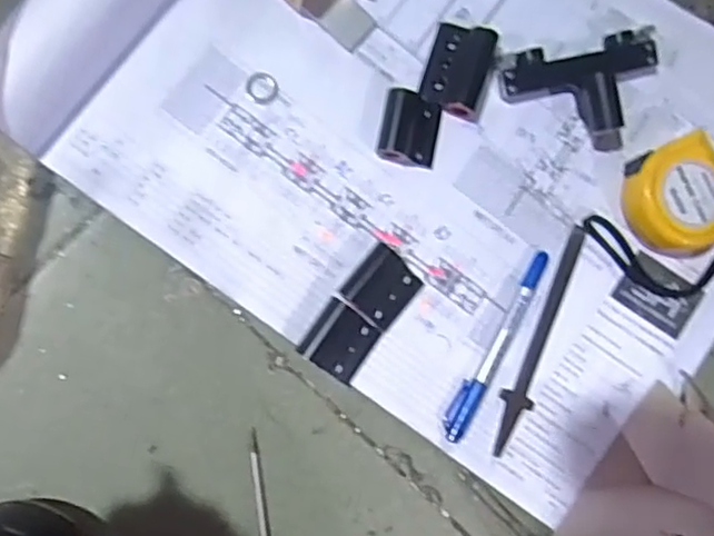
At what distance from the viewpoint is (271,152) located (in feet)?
1.413

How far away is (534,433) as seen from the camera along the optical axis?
0.449 m

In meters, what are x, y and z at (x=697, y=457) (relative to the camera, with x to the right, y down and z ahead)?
(0.214, 0.119, 0.449)

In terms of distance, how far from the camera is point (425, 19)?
44.7 centimetres

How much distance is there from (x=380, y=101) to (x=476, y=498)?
253 mm

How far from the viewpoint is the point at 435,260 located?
445 mm

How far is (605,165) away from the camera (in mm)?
463

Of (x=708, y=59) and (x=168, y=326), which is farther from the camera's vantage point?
(x=708, y=59)

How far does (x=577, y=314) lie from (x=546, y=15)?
194 mm

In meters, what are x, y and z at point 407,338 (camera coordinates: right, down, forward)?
(0.031, 0.043, 0.439)

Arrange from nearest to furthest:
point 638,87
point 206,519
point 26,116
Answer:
point 26,116 → point 206,519 → point 638,87

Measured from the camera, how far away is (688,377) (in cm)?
45.1

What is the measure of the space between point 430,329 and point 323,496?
0.121 meters

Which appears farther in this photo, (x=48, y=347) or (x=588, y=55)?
(x=588, y=55)

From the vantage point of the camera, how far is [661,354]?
45.6cm

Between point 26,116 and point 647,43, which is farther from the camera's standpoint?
point 647,43

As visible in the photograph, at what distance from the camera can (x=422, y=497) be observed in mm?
442

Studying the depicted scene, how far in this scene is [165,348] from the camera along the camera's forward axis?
0.423 metres

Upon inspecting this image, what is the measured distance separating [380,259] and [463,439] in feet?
0.407

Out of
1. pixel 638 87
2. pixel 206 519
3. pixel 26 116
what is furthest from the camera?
pixel 638 87

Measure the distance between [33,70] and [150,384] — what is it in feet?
0.606

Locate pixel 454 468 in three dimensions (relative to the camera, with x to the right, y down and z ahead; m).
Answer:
(0.060, 0.124, 0.443)

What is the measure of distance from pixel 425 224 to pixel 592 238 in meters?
0.111
